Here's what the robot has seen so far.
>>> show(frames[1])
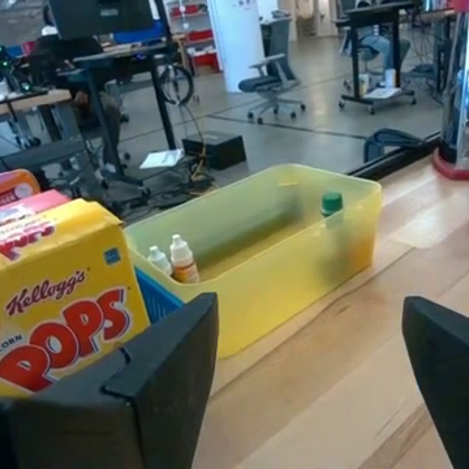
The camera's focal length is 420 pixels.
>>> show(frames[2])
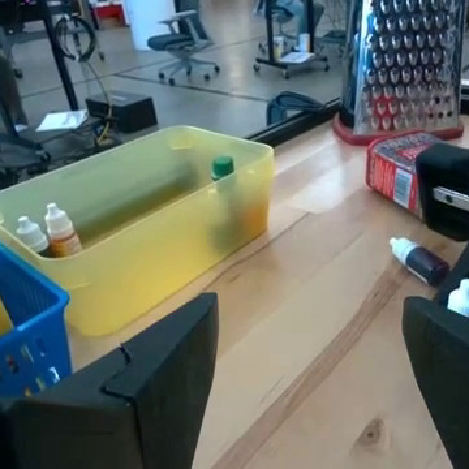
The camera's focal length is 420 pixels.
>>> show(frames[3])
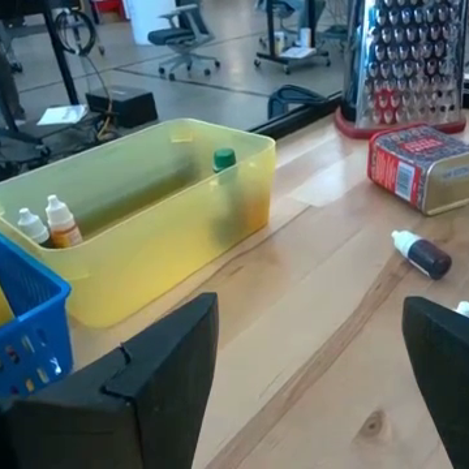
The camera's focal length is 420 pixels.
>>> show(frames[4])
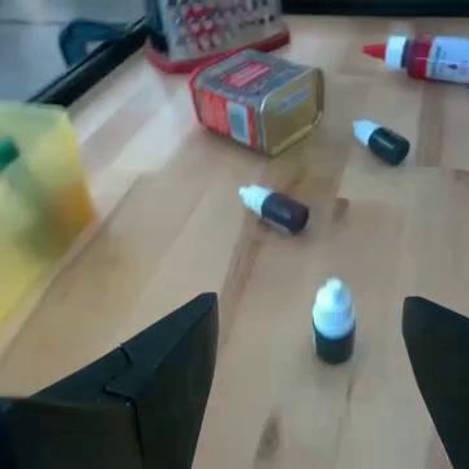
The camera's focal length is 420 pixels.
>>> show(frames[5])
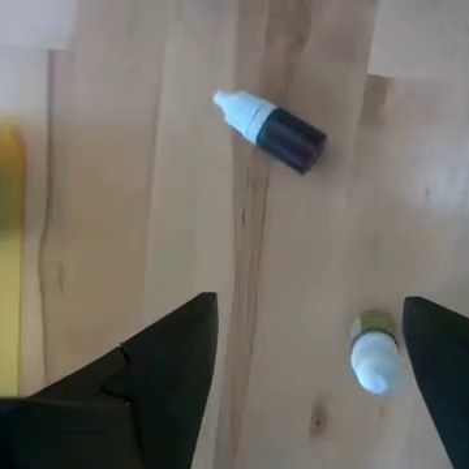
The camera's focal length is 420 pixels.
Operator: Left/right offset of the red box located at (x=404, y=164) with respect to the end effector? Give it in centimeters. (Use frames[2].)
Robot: 9.6 right
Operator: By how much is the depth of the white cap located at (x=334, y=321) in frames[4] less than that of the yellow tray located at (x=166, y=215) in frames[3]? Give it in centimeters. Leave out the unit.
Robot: 8.9
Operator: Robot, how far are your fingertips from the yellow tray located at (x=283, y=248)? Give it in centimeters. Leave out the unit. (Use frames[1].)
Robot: 17.0
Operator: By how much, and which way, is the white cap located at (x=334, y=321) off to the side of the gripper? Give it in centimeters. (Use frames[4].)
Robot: 1.4 right
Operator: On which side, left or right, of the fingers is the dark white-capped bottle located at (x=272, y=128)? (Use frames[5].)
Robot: left
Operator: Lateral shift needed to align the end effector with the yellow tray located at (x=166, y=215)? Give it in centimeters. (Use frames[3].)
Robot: 7.7 left
